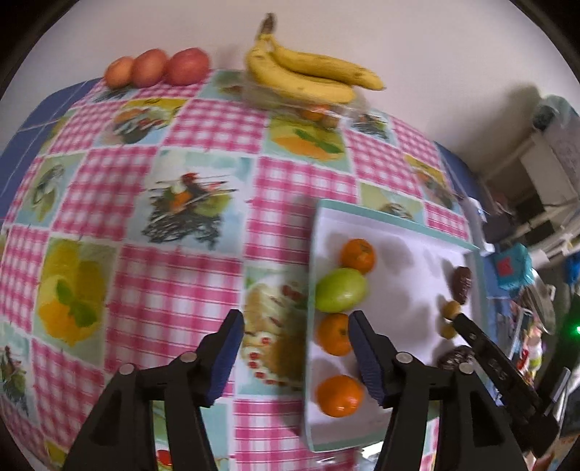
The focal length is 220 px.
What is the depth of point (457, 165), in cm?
43.0
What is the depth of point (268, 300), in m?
0.20
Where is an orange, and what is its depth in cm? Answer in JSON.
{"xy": [339, 395], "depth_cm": 15.0}
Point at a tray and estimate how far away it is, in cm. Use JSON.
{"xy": [413, 254], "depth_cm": 25.9}
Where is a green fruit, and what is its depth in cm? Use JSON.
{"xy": [341, 290], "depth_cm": 17.6}
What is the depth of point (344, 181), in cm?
26.1
